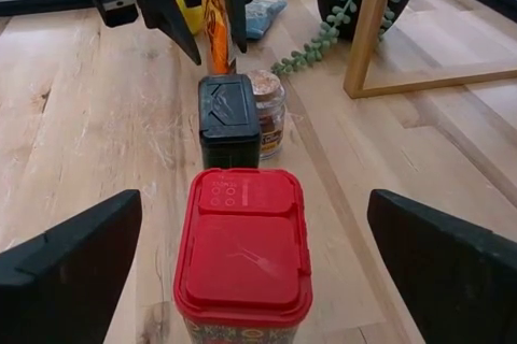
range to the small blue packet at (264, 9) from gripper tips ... 36.0 cm
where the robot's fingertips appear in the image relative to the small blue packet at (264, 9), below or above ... below
